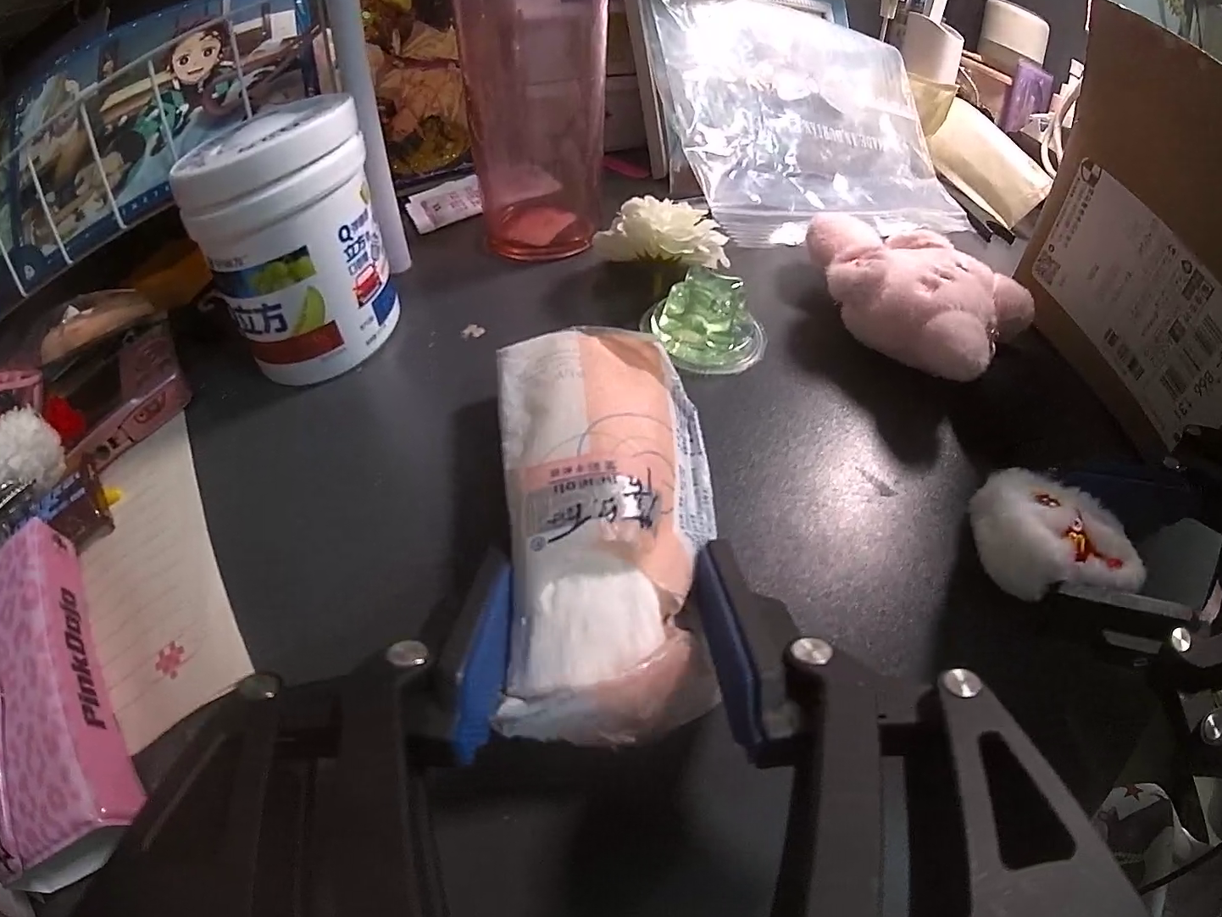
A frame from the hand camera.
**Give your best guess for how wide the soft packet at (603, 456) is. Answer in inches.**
around 1.9 inches

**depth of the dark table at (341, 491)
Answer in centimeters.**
around 14.6 centimeters

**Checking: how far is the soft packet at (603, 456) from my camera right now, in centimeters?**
around 11.7 centimeters

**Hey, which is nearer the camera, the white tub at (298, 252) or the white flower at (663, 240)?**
the white tub

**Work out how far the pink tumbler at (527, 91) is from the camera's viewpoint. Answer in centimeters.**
around 16.9 centimeters

